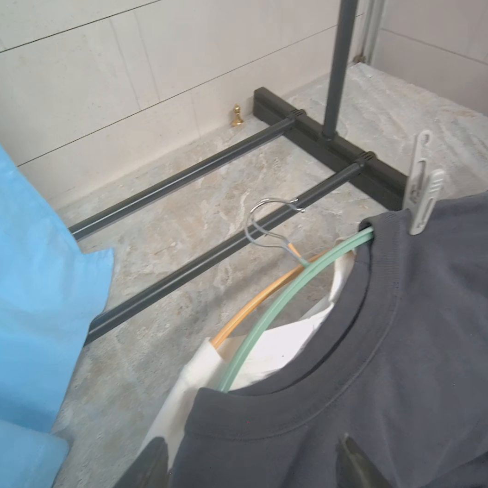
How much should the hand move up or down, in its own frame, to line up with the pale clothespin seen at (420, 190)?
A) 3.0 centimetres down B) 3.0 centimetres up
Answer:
B) 3.0 centimetres up
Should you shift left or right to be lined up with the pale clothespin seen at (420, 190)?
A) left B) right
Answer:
B) right
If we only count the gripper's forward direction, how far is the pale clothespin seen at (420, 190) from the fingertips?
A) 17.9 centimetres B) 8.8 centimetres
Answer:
A) 17.9 centimetres
